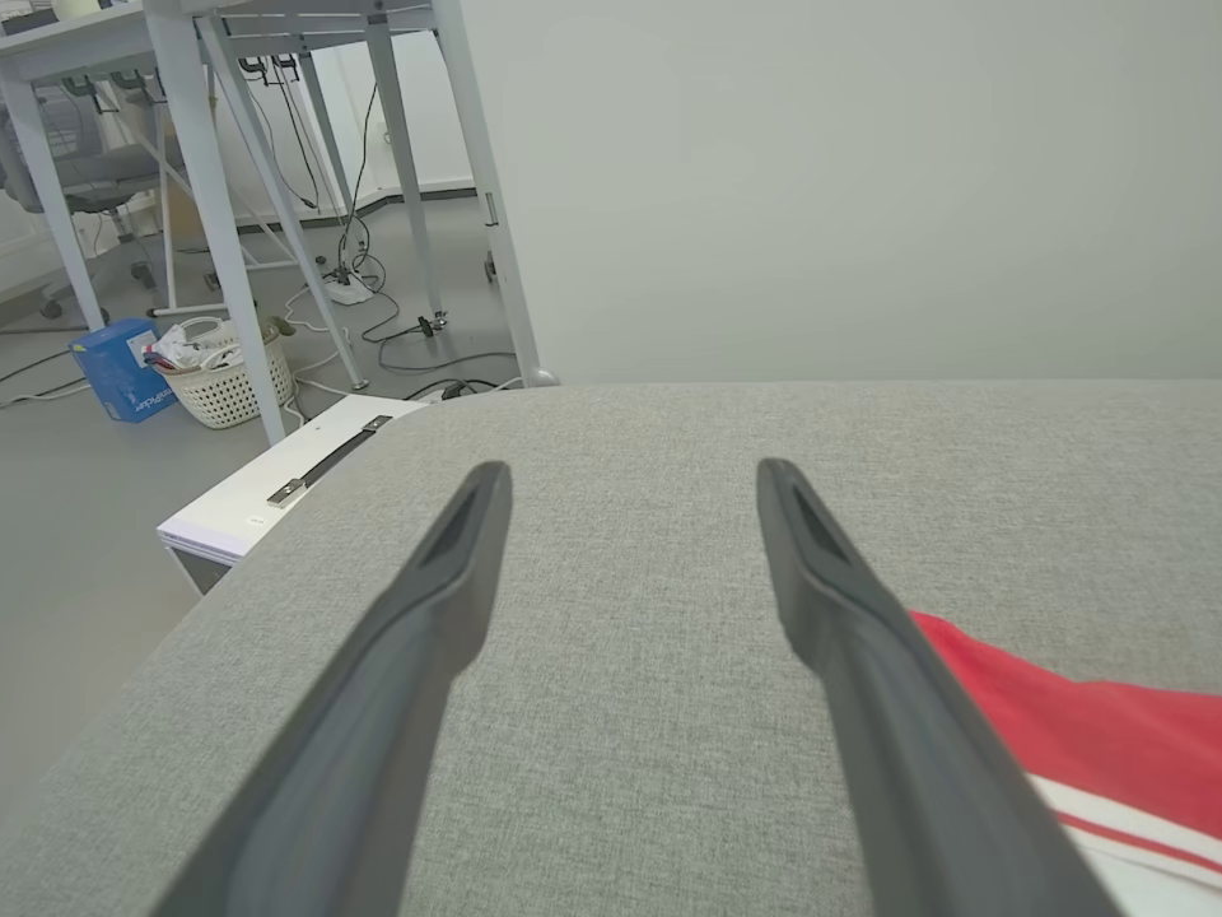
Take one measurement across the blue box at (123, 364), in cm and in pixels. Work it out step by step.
Real size ≈ 22.6 cm
Endpoints: (107, 327), (148, 417)
Apparent size = √((148 − 107)² + (417 − 327)²) = 99 px
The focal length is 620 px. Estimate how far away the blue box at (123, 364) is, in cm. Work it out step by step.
Distance = focal length × real size / apparent size = 620 × 22.6 / 99 = 141.5 cm
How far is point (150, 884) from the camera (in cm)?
21.3
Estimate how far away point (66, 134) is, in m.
2.11
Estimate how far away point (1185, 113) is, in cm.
45.8
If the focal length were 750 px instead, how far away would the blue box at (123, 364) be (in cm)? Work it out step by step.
Distance = focal length × real size / apparent size = 750 × 22.6 / 99 = 171.2 cm
